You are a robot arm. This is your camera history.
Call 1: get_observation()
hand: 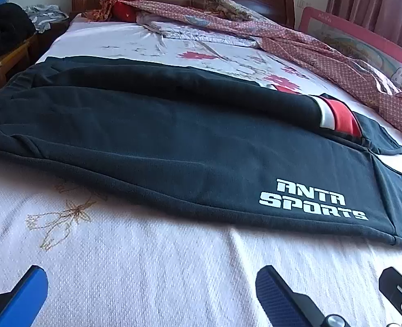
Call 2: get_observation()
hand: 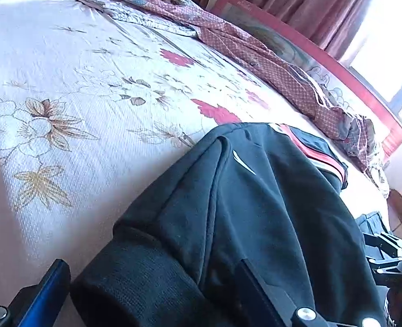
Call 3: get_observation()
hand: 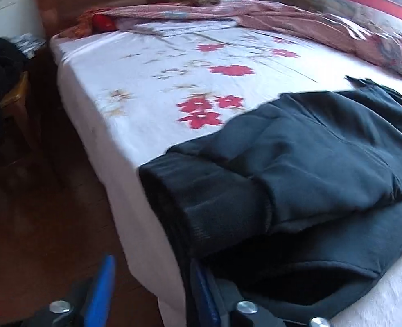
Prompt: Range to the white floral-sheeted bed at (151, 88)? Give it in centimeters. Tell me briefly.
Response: Along the camera's viewing axis, the white floral-sheeted bed at (151, 88) is 42.8 centimetres out.

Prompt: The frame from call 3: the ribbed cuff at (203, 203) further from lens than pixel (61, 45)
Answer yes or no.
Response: no

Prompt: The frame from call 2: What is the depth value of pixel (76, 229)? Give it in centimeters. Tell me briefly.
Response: Relative to the camera, pixel (76, 229) sits at a depth of 11.5 centimetres.

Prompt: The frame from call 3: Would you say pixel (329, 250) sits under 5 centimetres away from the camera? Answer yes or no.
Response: no

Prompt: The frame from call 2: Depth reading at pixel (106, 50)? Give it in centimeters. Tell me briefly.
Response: Pixel (106, 50) lies at roughly 35.1 centimetres from the camera.

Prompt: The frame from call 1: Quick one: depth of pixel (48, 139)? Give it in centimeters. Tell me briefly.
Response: Looking through the camera, pixel (48, 139) is about 21.6 centimetres away.

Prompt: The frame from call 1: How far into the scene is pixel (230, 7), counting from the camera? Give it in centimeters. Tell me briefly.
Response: Measured from the camera, pixel (230, 7) is 134.6 centimetres away.

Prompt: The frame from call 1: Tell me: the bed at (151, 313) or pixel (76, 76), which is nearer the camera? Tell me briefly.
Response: Of the bed at (151, 313) and pixel (76, 76), nearest the camera position is the bed at (151, 313).

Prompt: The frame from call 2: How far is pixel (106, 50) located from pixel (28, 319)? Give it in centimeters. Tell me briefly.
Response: The direct distance between pixel (106, 50) and pixel (28, 319) works out to 38.8 centimetres.

